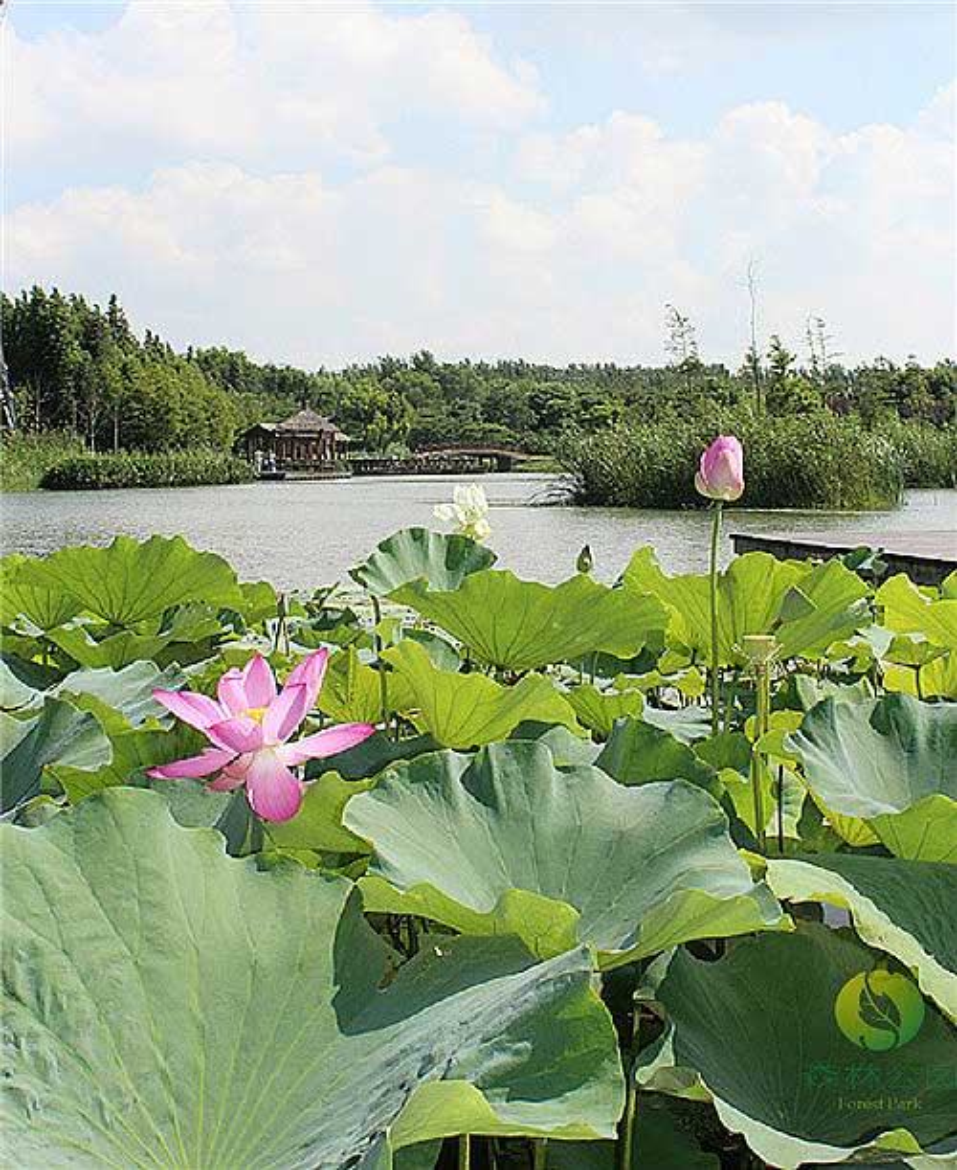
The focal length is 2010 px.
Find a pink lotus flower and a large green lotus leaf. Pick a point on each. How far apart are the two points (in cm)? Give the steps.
Pink lotus flower: pixel (257, 734), depth ≈ 216.0 cm
Large green lotus leaf: pixel (554, 853), depth ≈ 218.3 cm
Gap in the image plane ≈ 34.6 cm
Depth gap = 218.3 - 216.0 = 2.3 cm
Straight-line distance = √(gap in the image plane² + depth gap²) = √(34.6² + 2.3²) = 34.7 cm
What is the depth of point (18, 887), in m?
2.12
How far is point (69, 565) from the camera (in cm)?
254.4
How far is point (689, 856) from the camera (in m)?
2.17
